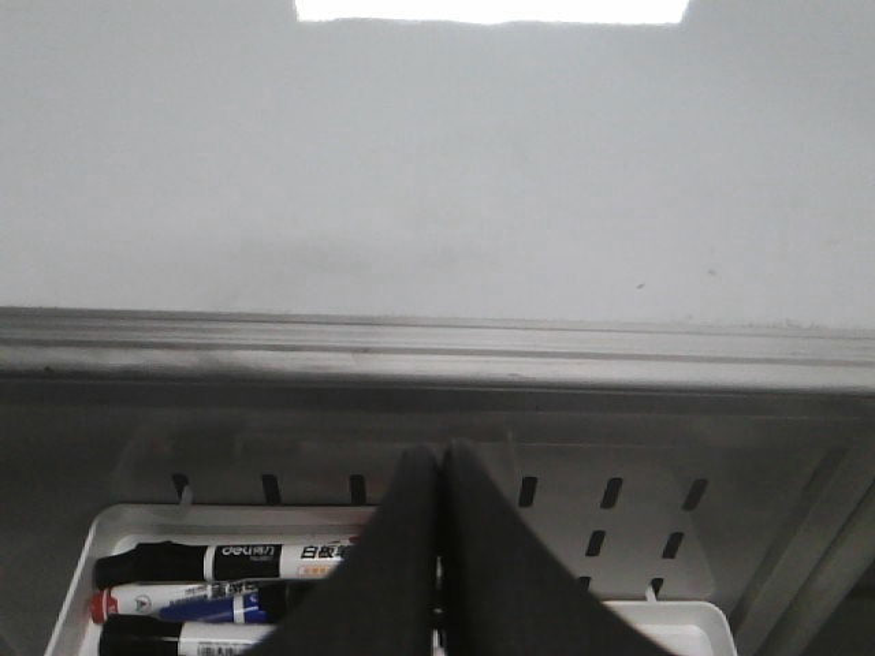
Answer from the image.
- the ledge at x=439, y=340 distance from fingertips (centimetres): 8
